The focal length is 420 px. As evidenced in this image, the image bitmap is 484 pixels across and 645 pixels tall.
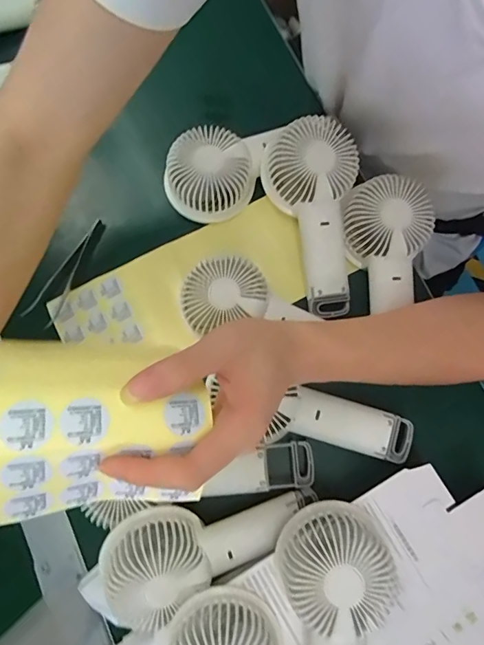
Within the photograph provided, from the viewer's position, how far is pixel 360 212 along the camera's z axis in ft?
1.27

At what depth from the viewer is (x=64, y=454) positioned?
0.21 meters

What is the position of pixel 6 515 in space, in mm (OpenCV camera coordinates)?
(-122, 100, 217)

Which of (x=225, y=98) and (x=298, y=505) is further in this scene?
(x=225, y=98)

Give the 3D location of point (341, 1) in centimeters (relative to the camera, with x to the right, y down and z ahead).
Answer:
(6.1, -19.7, 25.8)

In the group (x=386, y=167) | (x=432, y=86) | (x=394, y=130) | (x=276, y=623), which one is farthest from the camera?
(x=386, y=167)

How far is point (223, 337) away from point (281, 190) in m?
0.20

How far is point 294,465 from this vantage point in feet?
1.23

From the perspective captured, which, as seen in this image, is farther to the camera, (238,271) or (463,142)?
(238,271)

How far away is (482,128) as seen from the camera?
28.4 centimetres

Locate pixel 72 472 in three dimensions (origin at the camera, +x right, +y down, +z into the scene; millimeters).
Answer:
(-88, 78, 218)

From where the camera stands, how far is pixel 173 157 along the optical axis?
0.40 metres

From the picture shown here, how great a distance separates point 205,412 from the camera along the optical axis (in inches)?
9.48

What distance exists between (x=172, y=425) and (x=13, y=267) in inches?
7.33

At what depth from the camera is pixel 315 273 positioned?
15.22 inches

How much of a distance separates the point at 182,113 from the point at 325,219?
19.5 cm

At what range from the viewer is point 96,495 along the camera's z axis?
23.9cm

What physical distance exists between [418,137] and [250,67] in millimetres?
203

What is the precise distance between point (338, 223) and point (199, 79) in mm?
208

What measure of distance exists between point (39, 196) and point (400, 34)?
26.0cm

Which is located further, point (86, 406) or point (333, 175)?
point (333, 175)

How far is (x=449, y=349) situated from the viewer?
1.072 ft

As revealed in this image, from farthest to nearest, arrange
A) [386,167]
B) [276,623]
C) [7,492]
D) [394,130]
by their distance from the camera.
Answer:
[386,167] → [394,130] → [276,623] → [7,492]
